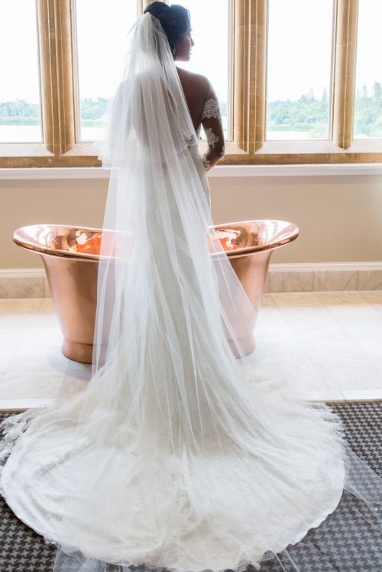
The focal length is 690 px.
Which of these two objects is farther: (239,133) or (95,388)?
(239,133)

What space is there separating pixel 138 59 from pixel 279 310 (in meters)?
2.54

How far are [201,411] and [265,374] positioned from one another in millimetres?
917

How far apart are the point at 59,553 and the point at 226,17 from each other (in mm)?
3925

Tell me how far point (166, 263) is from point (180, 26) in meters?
0.89

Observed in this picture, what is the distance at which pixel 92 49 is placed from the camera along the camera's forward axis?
4.84 metres

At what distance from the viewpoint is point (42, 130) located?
4929mm

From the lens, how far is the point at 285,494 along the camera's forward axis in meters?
2.28

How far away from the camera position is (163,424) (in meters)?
2.51

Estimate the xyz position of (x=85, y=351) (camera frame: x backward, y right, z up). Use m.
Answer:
(-3.75, -0.58, -0.36)

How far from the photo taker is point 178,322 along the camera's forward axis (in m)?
2.59

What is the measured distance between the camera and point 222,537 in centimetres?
209

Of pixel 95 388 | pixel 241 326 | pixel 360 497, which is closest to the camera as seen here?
pixel 360 497

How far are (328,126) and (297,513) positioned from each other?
3499mm

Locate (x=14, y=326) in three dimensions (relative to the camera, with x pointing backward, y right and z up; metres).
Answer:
(-4.42, -1.14, -0.26)

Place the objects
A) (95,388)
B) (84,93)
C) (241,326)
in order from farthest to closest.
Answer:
(84,93) → (241,326) → (95,388)

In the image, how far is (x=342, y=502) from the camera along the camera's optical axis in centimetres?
234

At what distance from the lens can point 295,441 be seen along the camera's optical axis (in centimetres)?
261

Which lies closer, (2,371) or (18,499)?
(18,499)

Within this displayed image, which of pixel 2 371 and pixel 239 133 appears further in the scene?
pixel 239 133

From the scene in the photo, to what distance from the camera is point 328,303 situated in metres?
4.89

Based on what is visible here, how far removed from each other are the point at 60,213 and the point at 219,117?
2.46 meters

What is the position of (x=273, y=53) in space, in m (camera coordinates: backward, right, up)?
(-4.93, 0.59, 1.66)
